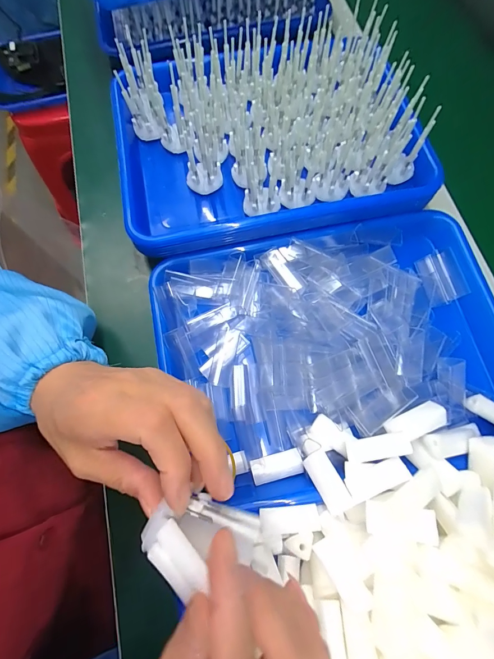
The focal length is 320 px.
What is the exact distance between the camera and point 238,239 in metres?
0.332

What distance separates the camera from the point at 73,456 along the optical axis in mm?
186

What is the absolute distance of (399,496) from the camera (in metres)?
0.241

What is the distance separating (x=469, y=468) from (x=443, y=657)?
0.123 m

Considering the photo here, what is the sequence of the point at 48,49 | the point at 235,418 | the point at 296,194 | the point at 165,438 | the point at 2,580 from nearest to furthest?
the point at 165,438, the point at 2,580, the point at 235,418, the point at 296,194, the point at 48,49

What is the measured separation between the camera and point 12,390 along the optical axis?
212mm

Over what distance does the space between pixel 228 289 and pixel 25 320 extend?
179 mm

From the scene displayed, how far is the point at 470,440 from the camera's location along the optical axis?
263 mm

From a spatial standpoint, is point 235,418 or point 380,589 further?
point 235,418

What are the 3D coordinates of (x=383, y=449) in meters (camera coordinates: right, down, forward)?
(0.104, 0.092, 0.251)

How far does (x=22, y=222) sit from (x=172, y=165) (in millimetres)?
667

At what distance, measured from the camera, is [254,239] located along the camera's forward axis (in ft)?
1.101

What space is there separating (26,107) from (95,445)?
3.146ft

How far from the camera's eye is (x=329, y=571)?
23.0 centimetres

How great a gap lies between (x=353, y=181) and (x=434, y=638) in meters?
0.383

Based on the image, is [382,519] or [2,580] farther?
[382,519]

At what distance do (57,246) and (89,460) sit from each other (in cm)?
87.3

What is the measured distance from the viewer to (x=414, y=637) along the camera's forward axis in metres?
0.213

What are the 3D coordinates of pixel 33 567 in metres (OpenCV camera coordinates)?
(-0.131, 0.146, 0.197)

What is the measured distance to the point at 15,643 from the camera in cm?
17.9

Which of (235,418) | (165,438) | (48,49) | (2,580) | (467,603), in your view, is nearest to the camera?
(165,438)

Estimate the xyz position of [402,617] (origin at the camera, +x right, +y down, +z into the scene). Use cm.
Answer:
(10.2, 18.9, 21.7)
